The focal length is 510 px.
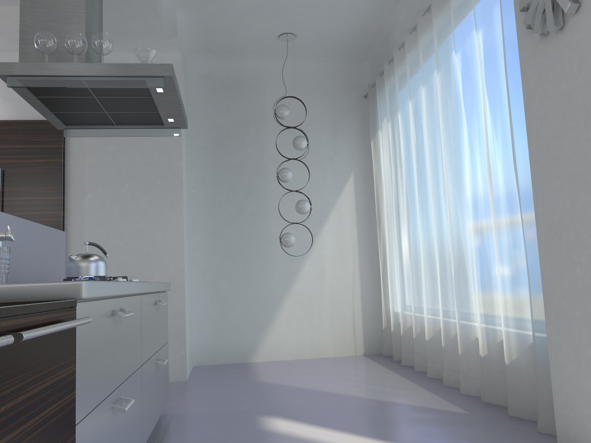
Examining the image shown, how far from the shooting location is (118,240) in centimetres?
485

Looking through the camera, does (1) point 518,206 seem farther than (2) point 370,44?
No

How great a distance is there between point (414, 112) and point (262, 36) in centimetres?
197

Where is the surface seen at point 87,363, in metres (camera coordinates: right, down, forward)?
(-0.66, 0.45, 1.62)

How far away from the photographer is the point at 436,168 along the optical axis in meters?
4.17

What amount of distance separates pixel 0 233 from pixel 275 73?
4.53 metres

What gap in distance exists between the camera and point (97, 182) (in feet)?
16.0

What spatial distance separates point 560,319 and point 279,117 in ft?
11.8

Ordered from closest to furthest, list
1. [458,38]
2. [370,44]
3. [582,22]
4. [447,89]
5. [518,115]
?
[582,22], [518,115], [458,38], [447,89], [370,44]

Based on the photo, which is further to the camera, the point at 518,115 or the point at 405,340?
the point at 405,340

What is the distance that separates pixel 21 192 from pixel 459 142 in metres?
3.89

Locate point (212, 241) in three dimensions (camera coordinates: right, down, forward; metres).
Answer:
(-0.94, 0.23, 5.81)

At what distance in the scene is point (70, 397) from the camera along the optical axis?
1.44 metres

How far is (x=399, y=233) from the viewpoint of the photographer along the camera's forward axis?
508 cm

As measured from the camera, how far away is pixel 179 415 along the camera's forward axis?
3.50 m

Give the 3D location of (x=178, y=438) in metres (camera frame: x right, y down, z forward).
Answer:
(-0.69, 1.26, 2.99)

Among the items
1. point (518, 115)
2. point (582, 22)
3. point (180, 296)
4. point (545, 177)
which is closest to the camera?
point (582, 22)

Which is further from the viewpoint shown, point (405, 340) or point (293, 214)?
point (293, 214)

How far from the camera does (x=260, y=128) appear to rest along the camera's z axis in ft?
19.8

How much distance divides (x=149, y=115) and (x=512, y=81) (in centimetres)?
231

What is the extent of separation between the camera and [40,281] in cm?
314

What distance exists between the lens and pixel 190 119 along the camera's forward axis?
5.95 metres

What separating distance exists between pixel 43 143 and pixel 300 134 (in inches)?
109
